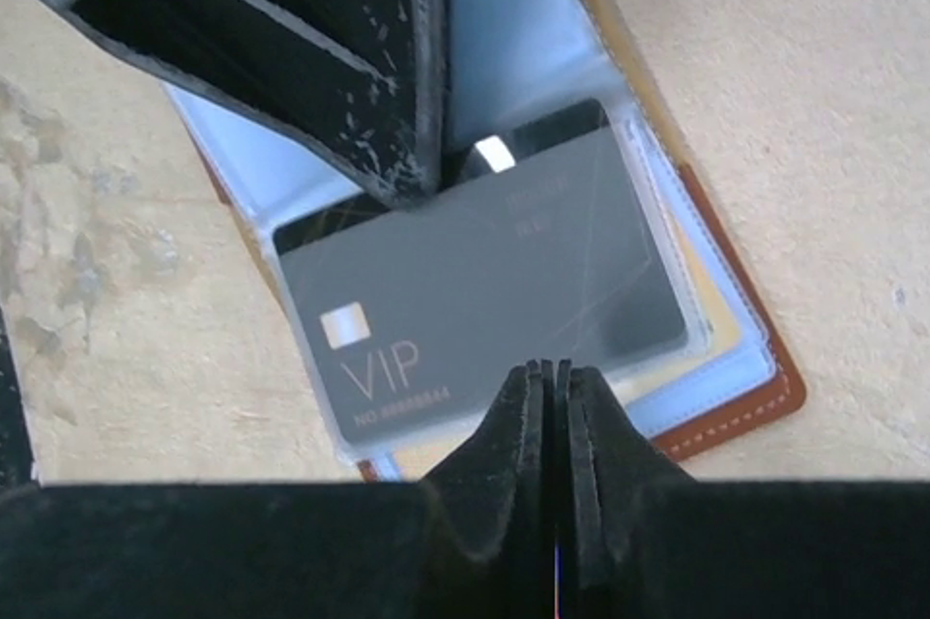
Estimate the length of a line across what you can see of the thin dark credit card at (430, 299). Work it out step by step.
Actual span ≈ 8.4 cm
Edge pixels: (307, 346), (644, 220)
Span in pixels = √((644 − 307)² + (346 − 220)²) = 360 px
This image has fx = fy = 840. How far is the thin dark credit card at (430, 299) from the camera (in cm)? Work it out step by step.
Depth = focal length × actual span / span in pixels = 840 × 8.4 / 360 = 19.6 cm
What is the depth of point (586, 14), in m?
0.185
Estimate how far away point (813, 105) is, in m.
0.181
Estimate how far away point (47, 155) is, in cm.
21.9
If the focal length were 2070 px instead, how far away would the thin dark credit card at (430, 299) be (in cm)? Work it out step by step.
Depth = focal length × actual span / span in pixels = 2070 × 8.4 / 360 = 48.3 cm
